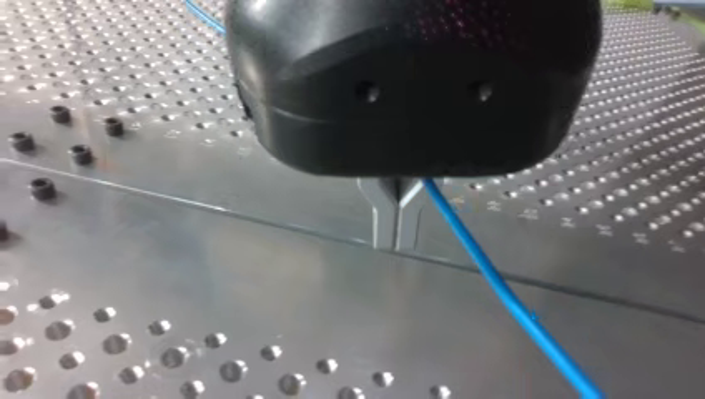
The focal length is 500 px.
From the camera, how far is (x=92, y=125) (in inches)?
10.72

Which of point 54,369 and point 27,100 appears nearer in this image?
point 54,369

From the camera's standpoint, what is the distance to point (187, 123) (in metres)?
0.289

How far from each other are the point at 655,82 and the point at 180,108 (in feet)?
1.451

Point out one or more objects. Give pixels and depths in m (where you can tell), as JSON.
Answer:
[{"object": "blue cable", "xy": [506, 288]}, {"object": "table", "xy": [207, 275], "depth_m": 0.202}]

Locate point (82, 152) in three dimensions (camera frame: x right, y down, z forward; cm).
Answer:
(-13.3, -3.0, 24.4)

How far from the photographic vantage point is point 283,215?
0.240 m

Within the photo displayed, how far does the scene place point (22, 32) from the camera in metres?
0.346

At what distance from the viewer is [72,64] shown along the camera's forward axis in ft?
1.069

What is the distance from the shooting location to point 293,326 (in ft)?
0.619

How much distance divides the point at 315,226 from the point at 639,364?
0.147m

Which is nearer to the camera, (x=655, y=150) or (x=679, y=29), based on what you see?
(x=655, y=150)

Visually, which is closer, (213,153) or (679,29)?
(213,153)

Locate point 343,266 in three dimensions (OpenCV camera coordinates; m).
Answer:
(-0.006, 0.022, 0.218)

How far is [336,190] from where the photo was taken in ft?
0.861

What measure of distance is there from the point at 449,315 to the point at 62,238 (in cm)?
16.0

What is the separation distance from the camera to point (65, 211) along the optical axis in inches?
8.52

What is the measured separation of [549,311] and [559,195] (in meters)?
0.101
